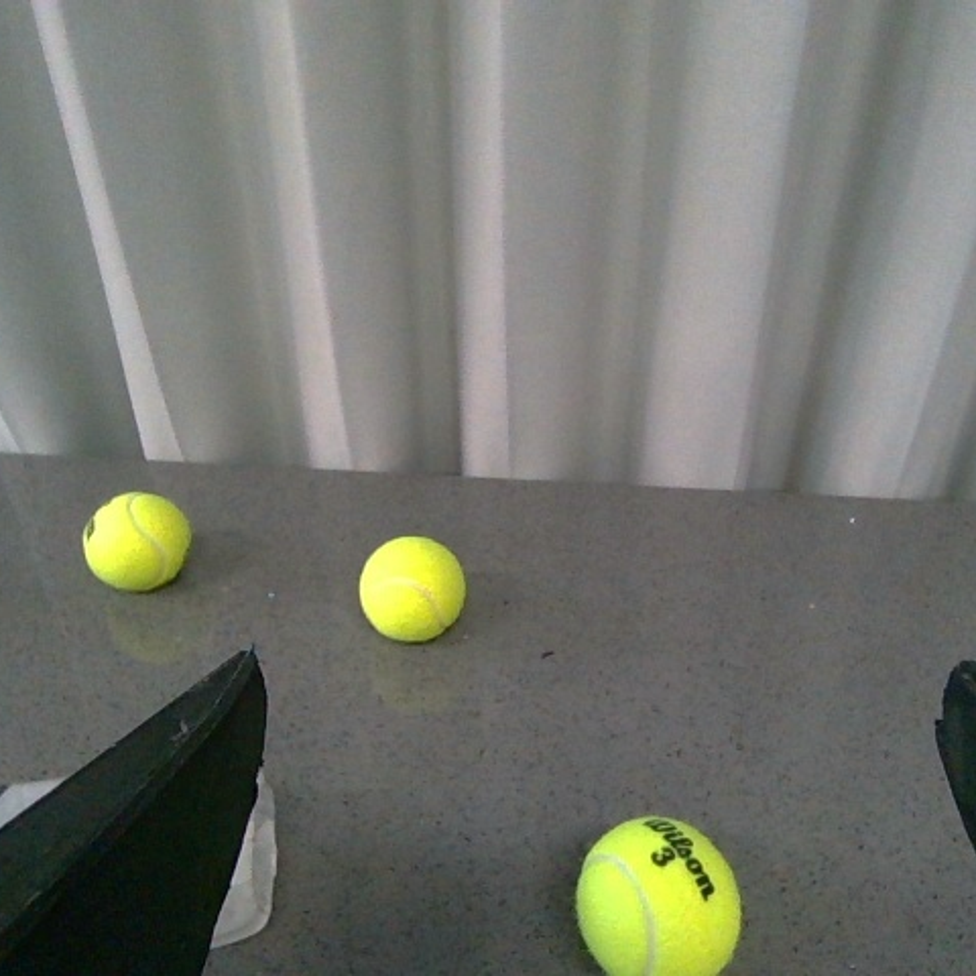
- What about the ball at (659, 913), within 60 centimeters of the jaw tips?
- Yes
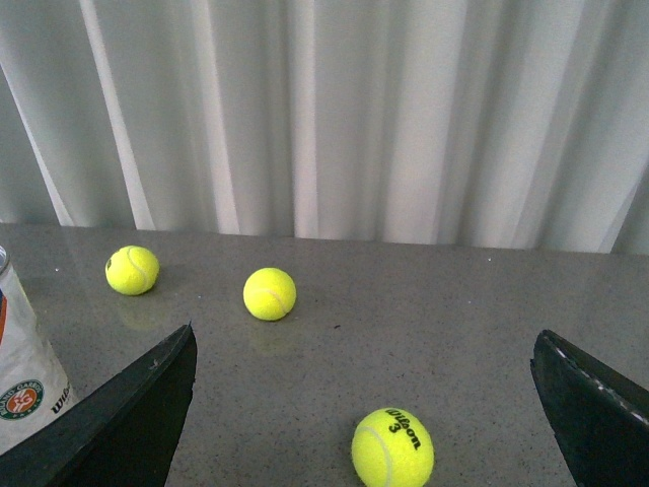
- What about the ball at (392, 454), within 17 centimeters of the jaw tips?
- No
